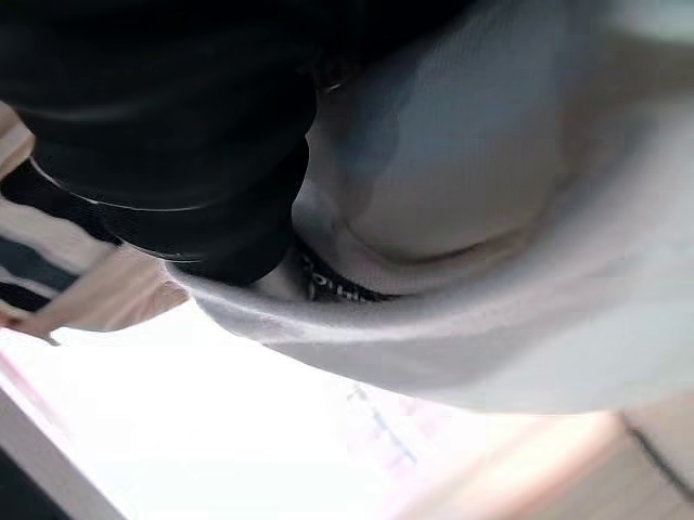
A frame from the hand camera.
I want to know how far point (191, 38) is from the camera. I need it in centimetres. 6.1 cm.
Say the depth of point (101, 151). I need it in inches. 2.9 in.
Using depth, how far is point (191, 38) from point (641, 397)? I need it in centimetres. 18.2 cm.
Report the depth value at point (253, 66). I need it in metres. 0.071 m.
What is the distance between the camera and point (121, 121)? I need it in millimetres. 69 mm.
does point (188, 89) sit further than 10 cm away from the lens No.
